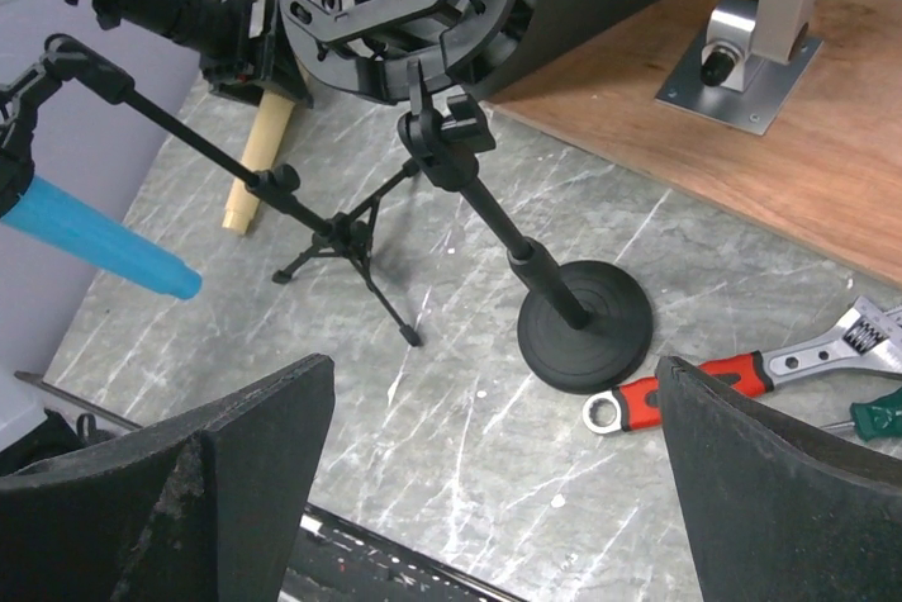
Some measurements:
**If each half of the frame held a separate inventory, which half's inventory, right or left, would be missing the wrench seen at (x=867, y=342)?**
left

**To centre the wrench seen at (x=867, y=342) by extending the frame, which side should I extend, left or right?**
right

